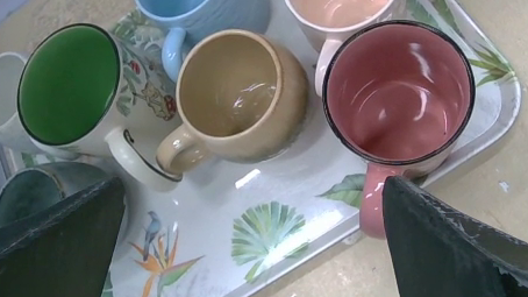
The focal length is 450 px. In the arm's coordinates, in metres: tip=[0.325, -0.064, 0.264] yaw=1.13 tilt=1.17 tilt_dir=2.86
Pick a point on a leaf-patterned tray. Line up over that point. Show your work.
Leaf-patterned tray: at (205, 244)
Where the gripper would land: (363, 227)
Error right in the picture ≈ -0.142 m
Error up in the picture ≈ -0.011 m
Picture right, in the arm's axes = (cos(yaw), sin(yaw)) = (cos(1.13), sin(1.13)) = (0.427, 0.904)
Picture up, in the arm's axes = (-sin(yaw), cos(yaw)) = (-0.904, 0.427)
Move = error right × picture right + error up × picture up = -0.142 × (0.427, 0.904) + (-0.011) × (-0.904, 0.427) = (-0.051, -0.133) m
Target = tip + move = (0.325, -0.064) + (-0.051, -0.133) = (0.274, -0.197) m
Distance to move = √((-0.051)² + (-0.133)²) = 0.142 m
Already lined up (within 0.02 m)? 0.142 ≥ 0.02, so no
